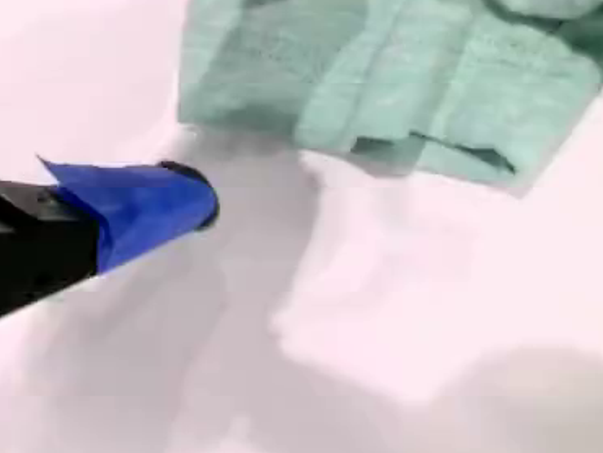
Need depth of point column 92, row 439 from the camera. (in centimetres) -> 14.8 cm
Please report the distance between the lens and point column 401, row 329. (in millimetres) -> 111 mm
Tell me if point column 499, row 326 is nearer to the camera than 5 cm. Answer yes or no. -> No
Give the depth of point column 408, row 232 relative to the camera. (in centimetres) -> 11.2 cm
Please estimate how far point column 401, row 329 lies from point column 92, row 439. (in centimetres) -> 7.7 cm
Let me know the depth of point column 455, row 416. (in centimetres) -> 10.3 cm
